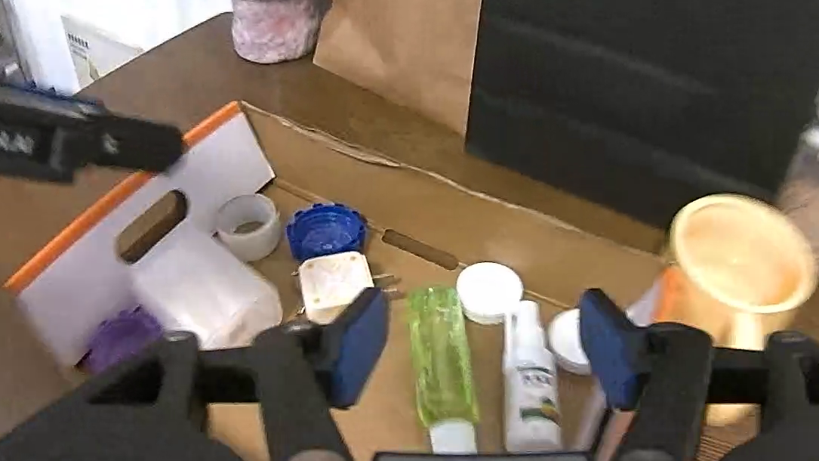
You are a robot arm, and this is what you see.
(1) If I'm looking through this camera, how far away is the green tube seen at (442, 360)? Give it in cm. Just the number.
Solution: 29.8
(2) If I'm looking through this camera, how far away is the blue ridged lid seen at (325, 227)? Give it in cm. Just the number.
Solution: 37.1
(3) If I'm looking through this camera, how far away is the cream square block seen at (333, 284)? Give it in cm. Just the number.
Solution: 32.1
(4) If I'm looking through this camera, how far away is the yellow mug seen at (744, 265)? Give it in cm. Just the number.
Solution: 33.0
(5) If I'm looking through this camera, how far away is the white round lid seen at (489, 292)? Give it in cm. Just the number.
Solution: 35.0
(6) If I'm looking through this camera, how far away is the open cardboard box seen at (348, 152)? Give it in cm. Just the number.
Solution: 37.4
